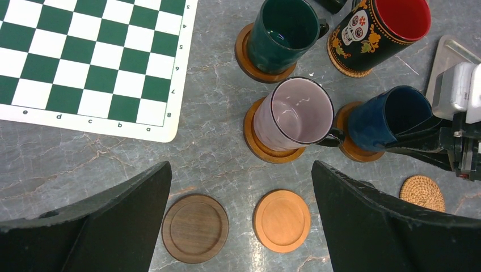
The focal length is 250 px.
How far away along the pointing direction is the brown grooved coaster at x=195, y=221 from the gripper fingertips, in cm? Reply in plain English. Around 4.3cm to go.
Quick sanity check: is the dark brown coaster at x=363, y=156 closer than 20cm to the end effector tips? no
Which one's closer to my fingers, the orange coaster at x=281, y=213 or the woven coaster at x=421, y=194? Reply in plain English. closer: the orange coaster
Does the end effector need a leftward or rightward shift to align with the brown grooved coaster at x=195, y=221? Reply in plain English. Left, I think.
